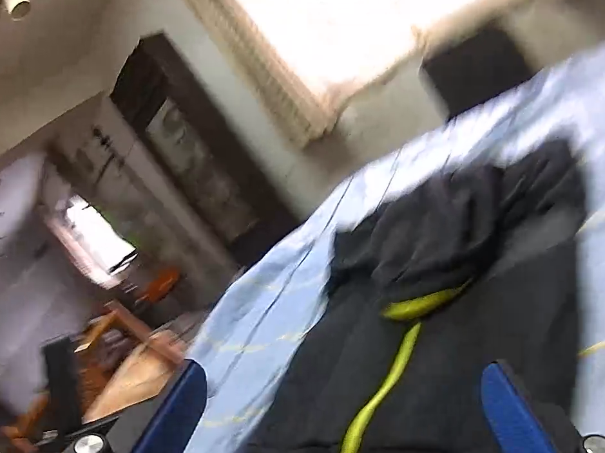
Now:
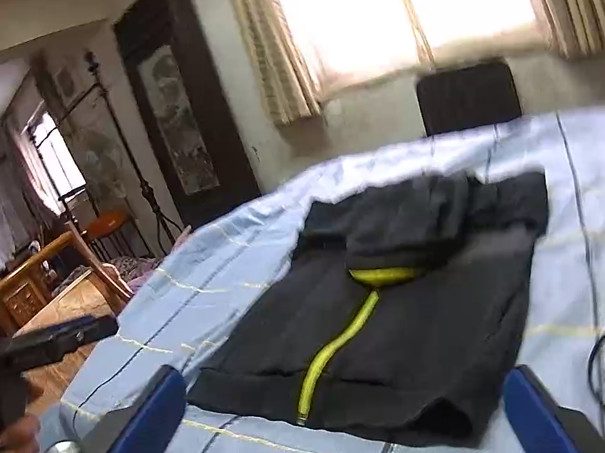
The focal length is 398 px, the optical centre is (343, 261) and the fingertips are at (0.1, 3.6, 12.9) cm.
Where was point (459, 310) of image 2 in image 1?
[505, 336]
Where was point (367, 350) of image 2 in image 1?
[410, 407]
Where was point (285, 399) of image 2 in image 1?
out of view
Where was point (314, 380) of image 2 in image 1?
[354, 451]
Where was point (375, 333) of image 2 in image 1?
[417, 382]
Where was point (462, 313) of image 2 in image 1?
[509, 339]
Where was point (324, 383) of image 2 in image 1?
[366, 452]
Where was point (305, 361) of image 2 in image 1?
[343, 428]
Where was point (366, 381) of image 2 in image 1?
[412, 447]
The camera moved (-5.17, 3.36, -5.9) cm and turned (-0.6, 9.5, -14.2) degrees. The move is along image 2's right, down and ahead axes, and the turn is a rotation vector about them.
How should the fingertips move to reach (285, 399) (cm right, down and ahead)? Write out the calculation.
Same point in image 1: out of view, so can't triangulate
Estimated depth: about 35.1 cm
Right of the camera: about -5.5 cm
Down from the camera: about 12.8 cm
From the fingertips = (right, down, depth) - fingertips = (-5.5, 12.8, 35.1) - (0.1, 3.6, 12.9) = (-5.6, 9.2, 22.2) cm
Between the fingers? no
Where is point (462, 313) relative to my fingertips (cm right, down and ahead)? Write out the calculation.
Same point in image 1: (509, 339)
Lens distortion: too large to triangulate
Estimated depth: about 37.0 cm
Right of the camera: about 11.4 cm
Down from the camera: about 5.0 cm
From the fingertips = (right, down, depth) - fingertips = (11.4, 5.0, 37.0) - (0.1, 3.6, 12.9) = (11.3, 1.4, 24.1) cm
Between the fingers? no
